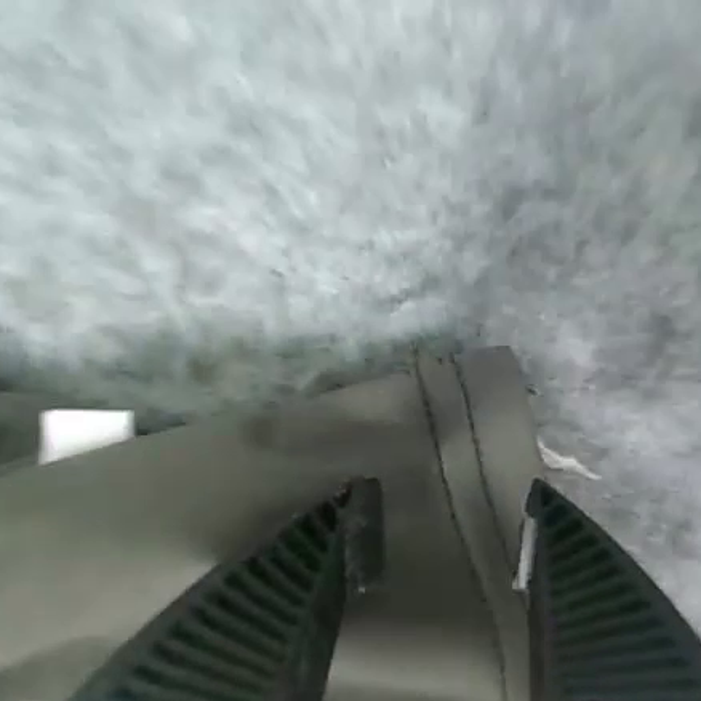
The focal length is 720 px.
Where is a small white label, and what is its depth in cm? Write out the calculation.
Location: (84, 432)
Edges: (40, 436), (133, 436)
Size in the image = 133 - 40 = 93 px
True size ≈ 1.8 cm
Depth = focal length · true size / size in the image = 720 · 1.8 / 93 = 13.9 cm
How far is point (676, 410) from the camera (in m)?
0.142
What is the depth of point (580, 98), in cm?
11.7
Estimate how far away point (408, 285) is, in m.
0.132
